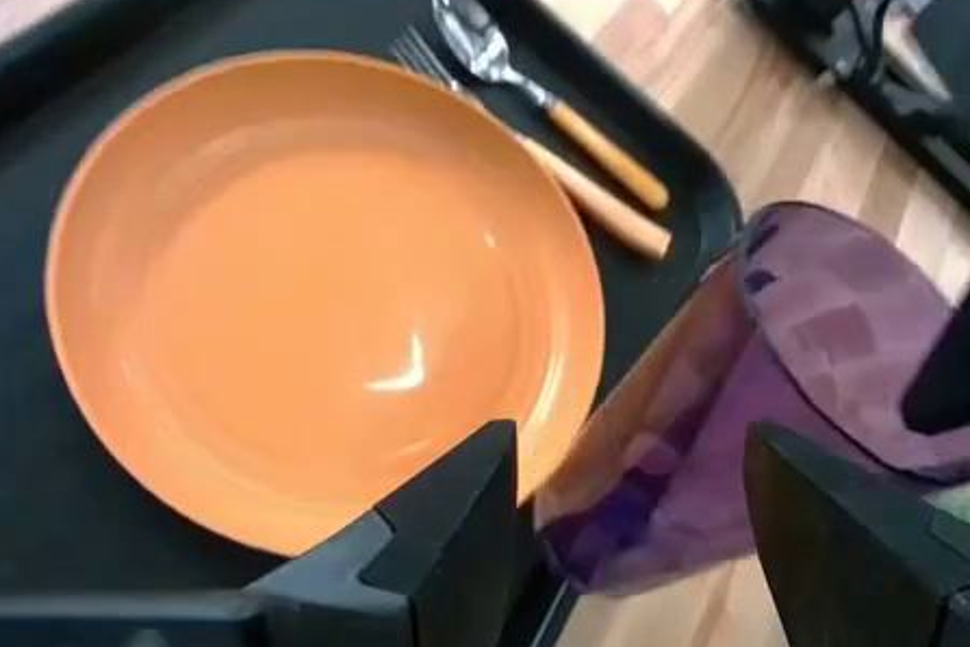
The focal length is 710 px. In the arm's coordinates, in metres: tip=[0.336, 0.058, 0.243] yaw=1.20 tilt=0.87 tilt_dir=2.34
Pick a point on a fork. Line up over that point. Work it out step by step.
Fork: at (621, 220)
Going straight down, the gripper lands at: (351, 579)
Gap right in the image: about 0.135 m
Gap up in the image: about 0.217 m
Image right, in the arm's axes = (cos(yaw), sin(yaw)) = (cos(1.20), sin(1.20)) = (0.362, 0.932)
Image up, in the arm's axes = (-sin(yaw), cos(yaw)) = (-0.932, 0.362)
Move = gap right * image right + gap up * image up = 0.135 * (0.362, 0.932) + 0.217 * (-0.932, 0.362) = (-0.153, 0.204) m
Goal = tip + move = (0.336, 0.058) + (-0.153, 0.204) = (0.183, 0.262) m
Distance to move = sqrt((-0.153)^2 + 0.204^2) = 0.255 m
Lined up already (within 0.02 m)? 0.255 >= 0.02, so no
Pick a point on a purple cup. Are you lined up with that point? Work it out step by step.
Purple cup: at (799, 337)
Going straight down, the gripper lands at: (351, 579)
Gap right in the image: about 0.103 m
Gap up in the image: about 0.065 m
Image right, in the arm's axes = (cos(yaw), sin(yaw)) = (cos(1.20), sin(1.20)) = (0.362, 0.932)
Image up, in the arm's axes = (-sin(yaw), cos(yaw)) = (-0.932, 0.362)
Move = gap right * image right + gap up * image up = 0.103 * (0.362, 0.932) + 0.065 * (-0.932, 0.362) = (-0.023, 0.120) m
Goal = tip + move = (0.336, 0.058) + (-0.023, 0.120) = (0.313, 0.178) m
Distance to move = sqrt((-0.023)^2 + 0.120^2) = 0.122 m
Lined up (within 0.02 m)? 0.122 >= 0.02, so no
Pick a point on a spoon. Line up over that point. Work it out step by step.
Spoon: at (471, 33)
Going straight down, the gripper lands at: (351, 579)
Gap right in the image: about 0.026 m
Gap up in the image: about 0.316 m
Image right, in the arm's axes = (cos(yaw), sin(yaw)) = (cos(1.20), sin(1.20)) = (0.362, 0.932)
Image up, in the arm's axes = (-sin(yaw), cos(yaw)) = (-0.932, 0.362)
Move = gap right * image right + gap up * image up = 0.026 * (0.362, 0.932) + 0.316 * (-0.932, 0.362) = (-0.285, 0.139) m
Goal = tip + move = (0.336, 0.058) + (-0.285, 0.139) = (0.051, 0.197) m
Distance to move = sqrt((-0.285)^2 + 0.139^2) = 0.317 m
Lined up already (within 0.02 m)? 0.317 >= 0.02, so no
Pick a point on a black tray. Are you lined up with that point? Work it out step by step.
Black tray: at (18, 517)
Going straight down, the gripper lands at: (351, 579)
Gap right in the image: about -0.129 m
Gap up in the image: about 0.016 m
Image right, in the arm's axes = (cos(yaw), sin(yaw)) = (cos(1.20), sin(1.20)) = (0.362, 0.932)
Image up, in the arm's axes = (-sin(yaw), cos(yaw)) = (-0.932, 0.362)
Move = gap right * image right + gap up * image up = -0.129 * (0.362, 0.932) + 0.016 * (-0.932, 0.362) = (-0.062, -0.114) m
Goal = tip + move = (0.336, 0.058) + (-0.062, -0.114) = (0.274, -0.056) m
Distance to move = sqrt((-0.062)^2 + (-0.114)^2) = 0.130 m
Lined up (within 0.02 m)? 0.130 >= 0.02, so no
